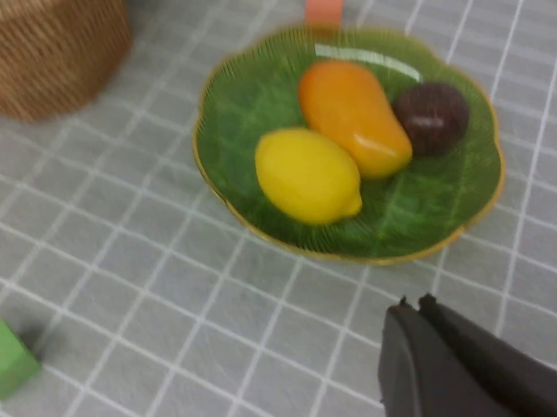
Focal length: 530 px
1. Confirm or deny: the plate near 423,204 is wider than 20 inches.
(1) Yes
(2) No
2
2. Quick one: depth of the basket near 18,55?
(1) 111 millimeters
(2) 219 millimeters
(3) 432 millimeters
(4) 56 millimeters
3
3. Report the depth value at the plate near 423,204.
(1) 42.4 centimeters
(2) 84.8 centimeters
1
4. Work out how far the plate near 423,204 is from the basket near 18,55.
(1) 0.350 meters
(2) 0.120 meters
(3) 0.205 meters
1
